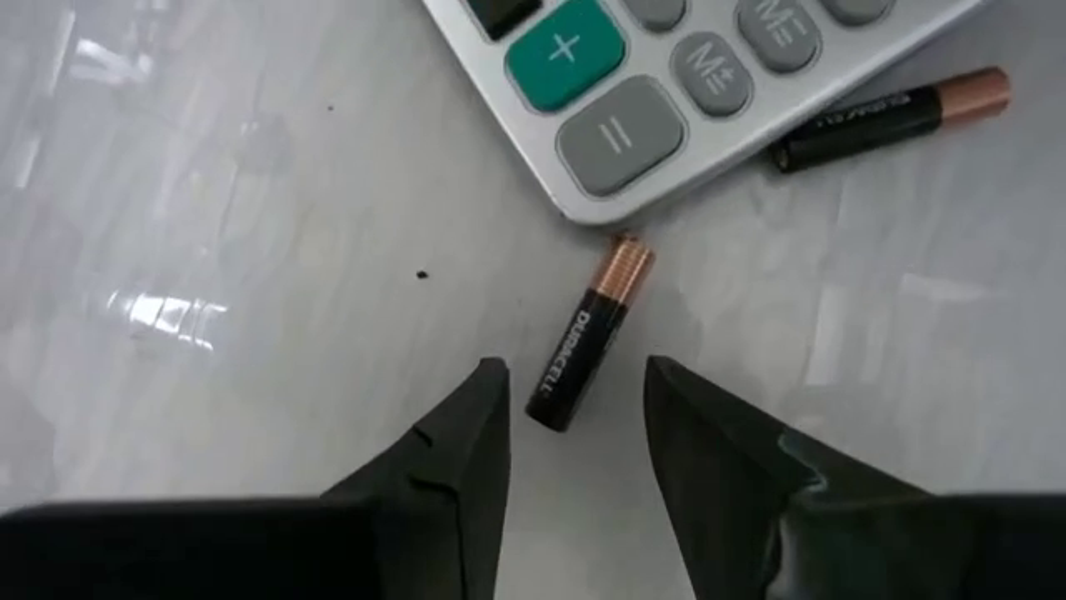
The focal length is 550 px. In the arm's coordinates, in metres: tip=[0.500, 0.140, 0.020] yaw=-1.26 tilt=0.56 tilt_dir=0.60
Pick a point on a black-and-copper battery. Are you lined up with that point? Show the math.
Black-and-copper battery: pixel (583, 335)
Where the gripper would land: (587, 393)
Gap right in the image ≈ 0.000 m
Gap up in the image ≈ 0.012 m
Image right, in the arm's axes = (cos(yaw), sin(yaw)) = (cos(-1.26), sin(-1.26)) = (0.306, -0.952)
Image up, in the arm's axes = (-sin(yaw), cos(yaw)) = (0.952, 0.306)
Move = gap right × image right + gap up × image up = 0.000 × (0.306, -0.952) + 0.012 × (0.952, 0.306) = (0.011, 0.004) m
Goal = tip + move = (0.500, 0.140) + (0.011, 0.004) = (0.511, 0.144) m
Length of the move = √(0.011² + 0.004²) = 0.012 m
Lined up (within 0.02 m)? 0.012 < 0.02, so yes
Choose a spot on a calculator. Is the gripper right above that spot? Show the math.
Calculator: pixel (667, 84)
Where the gripper would land: (587, 393)
Gap right in the image ≈ 0.018 m
Gap up in the image ≈ 0.060 m
Image right, in the arm's axes = (cos(yaw), sin(yaw)) = (cos(-1.26), sin(-1.26)) = (0.306, -0.952)
Image up, in the arm's axes = (-sin(yaw), cos(yaw)) = (0.952, 0.306)
Move = gap right × image right + gap up × image up = 0.018 × (0.306, -0.952) + 0.060 × (0.952, 0.306) = (0.063, 0.001) m
Goal = tip + move = (0.500, 0.140) + (0.063, 0.001) = (0.563, 0.141) m
Length of the move = √(0.063² + 0.001²) = 0.063 m
Lined up (within 0.02 m)? 0.063 ≥ 0.02, so no
